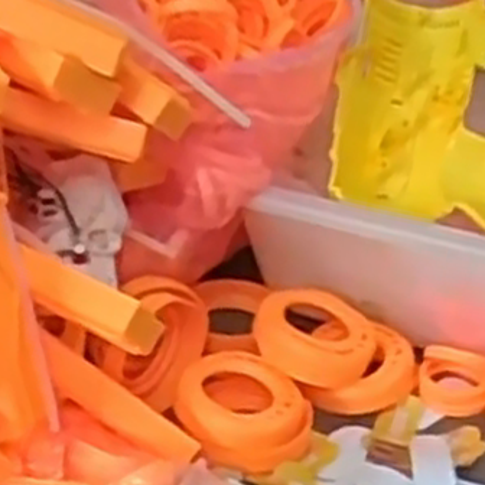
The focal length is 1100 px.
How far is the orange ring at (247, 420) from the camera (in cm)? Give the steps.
Endpoints: (173, 404), (311, 404)
True size ≈ 6.2 cm
Apparent size = 311 - 173 = 138 px
Distance = focal length · true size / apparent size = 1100 · 6.2 / 138 = 49.4 cm
